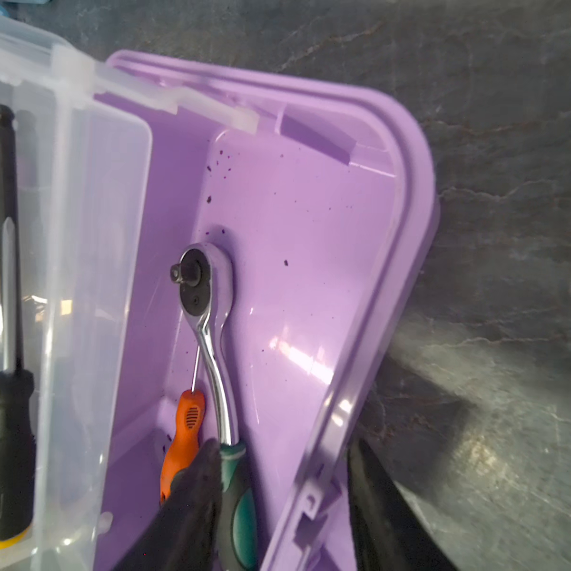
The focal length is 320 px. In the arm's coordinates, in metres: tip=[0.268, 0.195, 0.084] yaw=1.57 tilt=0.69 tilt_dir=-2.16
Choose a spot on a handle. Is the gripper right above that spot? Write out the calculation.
Handle: pixel (236, 534)
Spot straight below the gripper: (296, 447)
Error right in the picture ~ -0.055 m
Error up in the picture ~ -0.081 m
Picture right, in the arm's axes = (cos(yaw), sin(yaw)) = (cos(1.57), sin(1.57)) = (0.001, 1.000)
Picture up, in the arm's axes = (-sin(yaw), cos(yaw)) = (-1.000, 0.001)
Move = error right * picture right + error up * picture up = -0.055 * (0.001, 1.000) + (-0.081) * (-1.000, 0.001) = (0.081, -0.055) m
New position = tip + move = (0.268, 0.195) + (0.081, -0.055) = (0.349, 0.140) m
Length of the move = sqrt(0.081**2 + (-0.055)**2) = 0.098 m
Lined up (within 0.02 m)? 0.098 >= 0.02, so no
